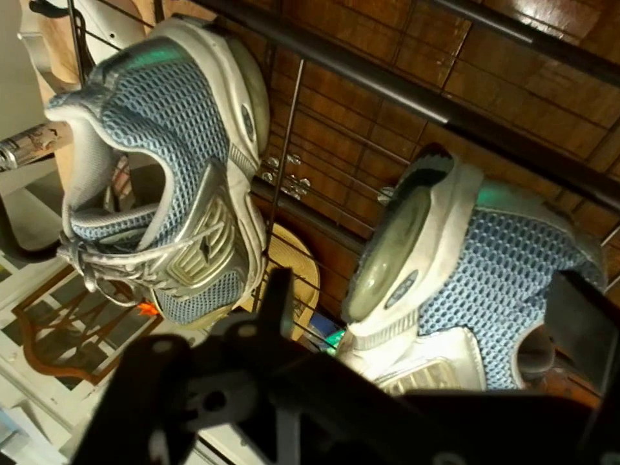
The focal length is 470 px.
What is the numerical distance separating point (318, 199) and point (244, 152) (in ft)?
1.58

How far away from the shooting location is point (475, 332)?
21.9 centimetres

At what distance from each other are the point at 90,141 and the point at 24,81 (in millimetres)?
2220

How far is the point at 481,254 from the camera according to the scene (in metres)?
0.20

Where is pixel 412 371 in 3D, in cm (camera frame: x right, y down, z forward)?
(5.4, 7.3, 24.7)

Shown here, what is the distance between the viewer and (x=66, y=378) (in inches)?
77.87

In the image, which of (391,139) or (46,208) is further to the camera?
(46,208)

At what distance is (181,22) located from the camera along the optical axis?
0.27 metres

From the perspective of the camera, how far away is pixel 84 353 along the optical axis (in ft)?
6.66

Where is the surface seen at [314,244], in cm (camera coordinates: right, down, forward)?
(0.8, 2.1, 82.0)

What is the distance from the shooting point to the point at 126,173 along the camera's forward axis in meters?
0.33

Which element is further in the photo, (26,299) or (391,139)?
(26,299)

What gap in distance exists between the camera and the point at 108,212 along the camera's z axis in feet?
1.02

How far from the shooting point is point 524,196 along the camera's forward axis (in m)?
0.21

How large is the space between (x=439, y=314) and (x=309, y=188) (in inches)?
22.44

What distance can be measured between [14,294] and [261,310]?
7.772ft

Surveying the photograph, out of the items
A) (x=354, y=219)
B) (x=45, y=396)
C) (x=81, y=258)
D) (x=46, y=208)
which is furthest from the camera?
(x=46, y=208)

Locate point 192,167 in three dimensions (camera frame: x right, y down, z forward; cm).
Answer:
(-6.6, -3.6, 26.9)

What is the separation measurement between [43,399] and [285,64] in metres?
1.87

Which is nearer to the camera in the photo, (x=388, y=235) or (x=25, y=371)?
(x=388, y=235)

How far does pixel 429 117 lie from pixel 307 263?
61.5 cm

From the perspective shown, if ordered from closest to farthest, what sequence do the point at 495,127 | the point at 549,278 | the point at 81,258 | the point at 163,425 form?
1. the point at 163,425
2. the point at 549,278
3. the point at 495,127
4. the point at 81,258

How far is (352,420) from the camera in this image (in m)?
0.08
